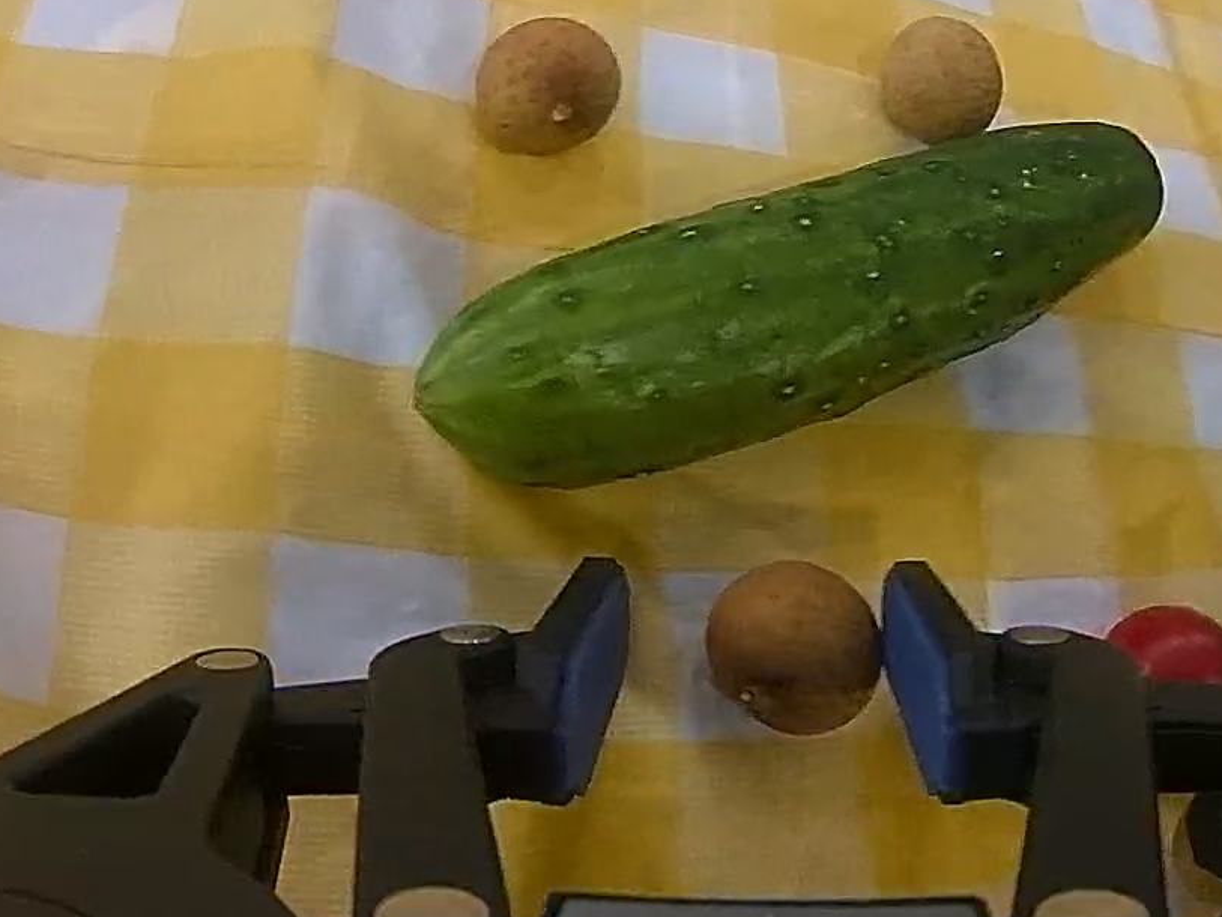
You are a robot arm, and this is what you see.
**Question:** Quick one: is the cucumber under 3 inches wide? Answer yes or no.
**Answer:** Yes.

